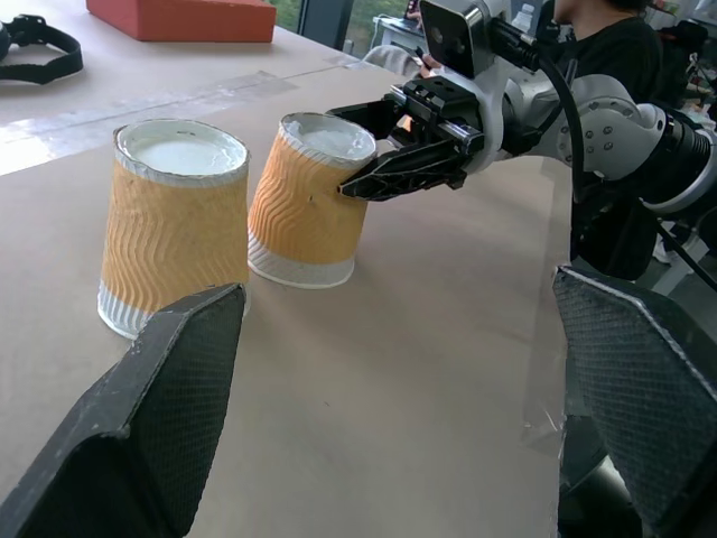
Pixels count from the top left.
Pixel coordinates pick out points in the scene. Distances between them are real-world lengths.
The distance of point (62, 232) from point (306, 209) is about 5.3 in.
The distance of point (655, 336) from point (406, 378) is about 6.4 in.
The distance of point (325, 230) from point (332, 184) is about 1.1 in.
